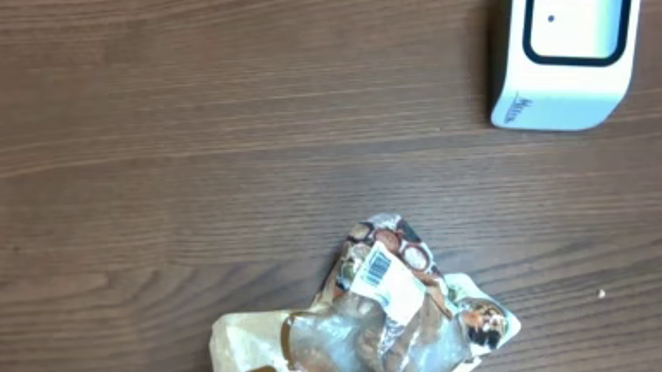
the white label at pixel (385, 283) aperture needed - 0.030 m
